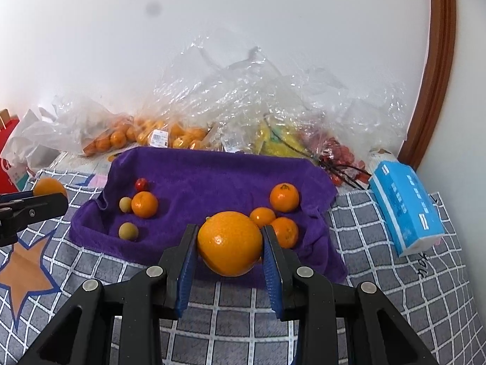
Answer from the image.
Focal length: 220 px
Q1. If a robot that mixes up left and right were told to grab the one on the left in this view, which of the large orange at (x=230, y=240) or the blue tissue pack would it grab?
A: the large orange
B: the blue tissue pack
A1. B

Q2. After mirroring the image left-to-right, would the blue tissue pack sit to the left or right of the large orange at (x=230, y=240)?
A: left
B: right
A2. A

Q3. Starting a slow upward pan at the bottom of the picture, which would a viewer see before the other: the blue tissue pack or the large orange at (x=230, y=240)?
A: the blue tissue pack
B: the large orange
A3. B

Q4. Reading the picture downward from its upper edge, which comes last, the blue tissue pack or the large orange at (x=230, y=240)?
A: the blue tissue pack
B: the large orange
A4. B

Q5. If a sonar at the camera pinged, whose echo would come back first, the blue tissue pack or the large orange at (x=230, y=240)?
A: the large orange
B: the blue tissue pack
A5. A

